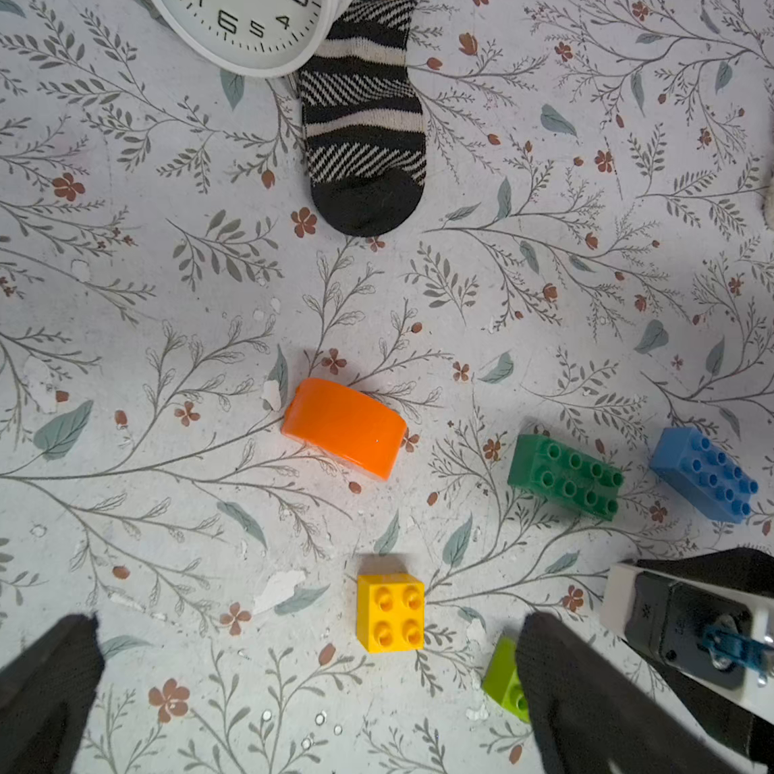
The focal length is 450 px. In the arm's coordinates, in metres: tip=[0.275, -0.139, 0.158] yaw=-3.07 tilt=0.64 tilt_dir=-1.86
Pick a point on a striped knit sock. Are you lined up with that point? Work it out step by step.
Striped knit sock: pixel (362, 111)
Where the gripper would land if lowered vertically: (249, 518)
Gap right in the image ≈ 0.062 m
Gap up in the image ≈ 0.223 m
Image right, in the arm's axes = (cos(yaw), sin(yaw)) = (cos(-3.07), sin(-3.07)) = (-0.997, -0.072)
Image up, in the arm's axes = (-sin(yaw), cos(yaw)) = (0.072, -0.997)
Move = gap right × image right + gap up × image up = 0.062 × (-0.997, -0.072) + 0.223 × (0.072, -0.997) = (-0.046, -0.227) m
Target = tip + move = (0.275, -0.139) + (-0.046, -0.227) = (0.229, -0.366) m
Distance to move = √((-0.046)² + (-0.227)²) = 0.232 m
Lined up (within 0.02 m)? 0.232 ≥ 0.02, so no
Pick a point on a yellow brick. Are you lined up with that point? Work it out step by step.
Yellow brick: pixel (389, 597)
Where the gripper would land if lowered vertically: (249, 518)
Gap right in the image ≈ 0.071 m
Gap up in the image ≈ -0.038 m
Image right, in the arm's axes = (cos(yaw), sin(yaw)) = (cos(-3.07), sin(-3.07)) = (-0.997, -0.072)
Image up, in the arm's axes = (-sin(yaw), cos(yaw)) = (0.072, -0.997)
Move = gap right × image right + gap up × image up = 0.071 × (-0.997, -0.072) + (-0.038) × (0.072, -0.997) = (-0.074, 0.033) m
Target = tip + move = (0.275, -0.139) + (-0.074, 0.033) = (0.201, -0.106) m
Distance to move = √((-0.074)² + 0.033²) = 0.081 m
Lined up (within 0.02 m)? 0.081 ≥ 0.02, so no
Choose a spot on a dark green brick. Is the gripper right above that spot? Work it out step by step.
Dark green brick: pixel (551, 467)
Where the gripper would land if lowered vertically: (249, 518)
Gap right in the image ≈ 0.179 m
Gap up in the image ≈ 0.023 m
Image right, in the arm's axes = (cos(yaw), sin(yaw)) = (cos(-3.07), sin(-3.07)) = (-0.997, -0.072)
Image up, in the arm's axes = (-sin(yaw), cos(yaw)) = (0.072, -0.997)
Move = gap right × image right + gap up × image up = 0.179 × (-0.997, -0.072) + 0.023 × (0.072, -0.997) = (-0.177, -0.036) m
Target = tip + move = (0.275, -0.139) + (-0.177, -0.036) = (0.098, -0.175) m
Distance to move = √((-0.177)² + (-0.036)²) = 0.181 m
Lined up (within 0.02 m)? 0.181 ≥ 0.02, so no
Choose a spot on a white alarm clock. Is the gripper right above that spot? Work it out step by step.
White alarm clock: pixel (254, 23)
Where the gripper would land if lowered vertically: (249, 518)
Gap right in the image ≈ -0.005 m
Gap up in the image ≈ 0.241 m
Image right, in the arm's axes = (cos(yaw), sin(yaw)) = (cos(-3.07), sin(-3.07)) = (-0.997, -0.072)
Image up, in the arm's axes = (-sin(yaw), cos(yaw)) = (0.072, -0.997)
Move = gap right × image right + gap up × image up = -0.005 × (-0.997, -0.072) + 0.241 × (0.072, -0.997) = (0.022, -0.240) m
Target = tip + move = (0.275, -0.139) + (0.022, -0.240) = (0.297, -0.379) m
Distance to move = √(0.022² + (-0.240)²) = 0.241 m
Lined up (within 0.02 m)? 0.241 ≥ 0.02, so no
